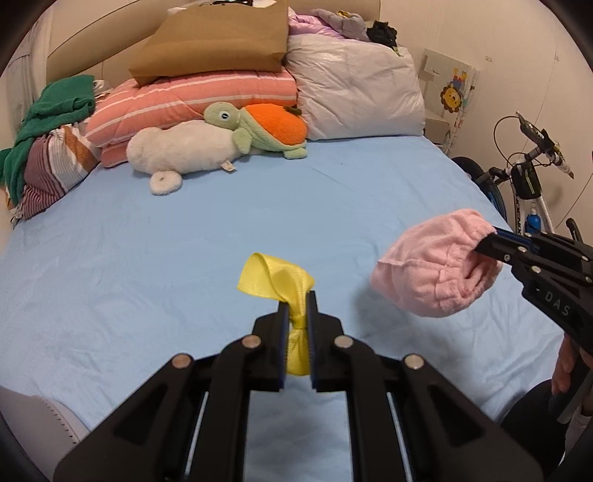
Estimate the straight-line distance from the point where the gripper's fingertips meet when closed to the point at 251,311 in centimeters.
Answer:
17.5

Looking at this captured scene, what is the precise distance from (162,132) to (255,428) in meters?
0.575

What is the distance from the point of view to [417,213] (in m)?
0.424

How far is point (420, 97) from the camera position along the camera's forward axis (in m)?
0.569

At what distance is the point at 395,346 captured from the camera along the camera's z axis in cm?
26.4

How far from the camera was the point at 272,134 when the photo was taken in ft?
1.501

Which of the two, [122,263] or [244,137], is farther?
[244,137]

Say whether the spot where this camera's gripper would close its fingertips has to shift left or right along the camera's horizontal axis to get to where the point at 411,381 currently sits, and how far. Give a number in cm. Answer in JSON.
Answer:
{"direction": "right", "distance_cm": 3.7}

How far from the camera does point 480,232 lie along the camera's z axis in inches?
5.12

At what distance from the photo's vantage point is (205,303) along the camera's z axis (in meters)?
0.284

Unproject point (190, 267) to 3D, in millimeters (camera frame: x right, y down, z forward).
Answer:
(-164, 38, 316)

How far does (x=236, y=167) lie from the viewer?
0.472 m

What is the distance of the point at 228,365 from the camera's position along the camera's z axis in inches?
2.58

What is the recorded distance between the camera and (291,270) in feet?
0.371

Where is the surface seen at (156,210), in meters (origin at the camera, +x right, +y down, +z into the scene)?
(-0.279, -0.062, 0.383)

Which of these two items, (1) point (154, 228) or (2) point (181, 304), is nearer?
(2) point (181, 304)

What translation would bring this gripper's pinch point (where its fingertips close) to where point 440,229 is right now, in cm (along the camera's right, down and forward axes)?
(11.5, -4.5, 2.8)

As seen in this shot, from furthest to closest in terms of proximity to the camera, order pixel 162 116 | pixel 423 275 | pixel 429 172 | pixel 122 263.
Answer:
pixel 429 172
pixel 162 116
pixel 122 263
pixel 423 275

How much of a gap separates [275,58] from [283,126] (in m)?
0.201

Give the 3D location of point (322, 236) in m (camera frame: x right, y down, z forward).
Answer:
(0.040, -0.009, 0.370)

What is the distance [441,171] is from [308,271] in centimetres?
52.4

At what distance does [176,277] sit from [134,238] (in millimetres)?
136

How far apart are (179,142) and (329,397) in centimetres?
51.4

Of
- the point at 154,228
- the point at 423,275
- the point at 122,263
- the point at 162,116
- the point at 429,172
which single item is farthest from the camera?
the point at 429,172

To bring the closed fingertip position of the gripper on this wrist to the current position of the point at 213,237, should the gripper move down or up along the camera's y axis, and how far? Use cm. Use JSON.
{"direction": "up", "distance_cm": 4.2}

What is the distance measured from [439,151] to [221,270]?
0.775 metres

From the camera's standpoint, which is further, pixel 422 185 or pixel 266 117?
pixel 422 185
